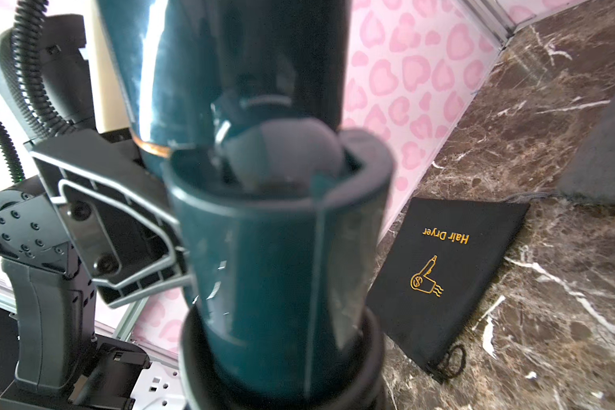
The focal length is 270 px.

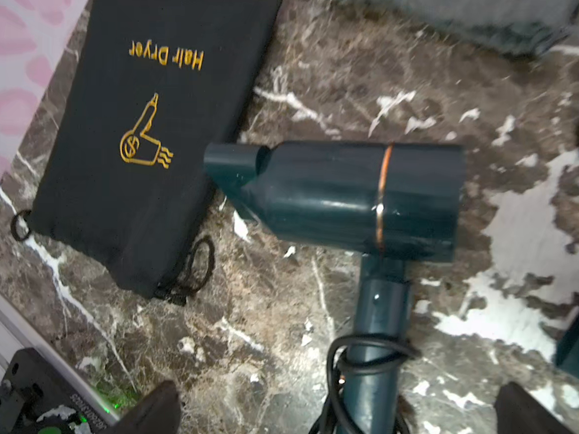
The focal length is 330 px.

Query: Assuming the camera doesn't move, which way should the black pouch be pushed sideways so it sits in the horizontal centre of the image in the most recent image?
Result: Right.
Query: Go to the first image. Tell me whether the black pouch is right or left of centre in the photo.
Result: Right.
